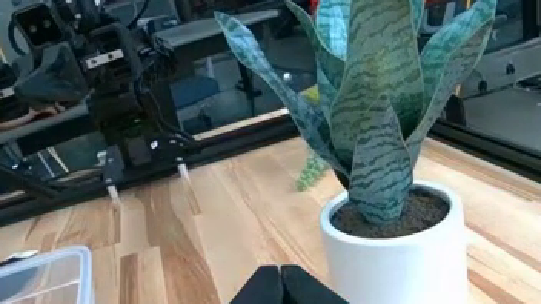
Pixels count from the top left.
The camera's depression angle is 19 deg.
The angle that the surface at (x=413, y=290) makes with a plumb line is 1 deg.
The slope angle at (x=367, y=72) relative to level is 64 deg.
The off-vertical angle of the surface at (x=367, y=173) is 16 deg.
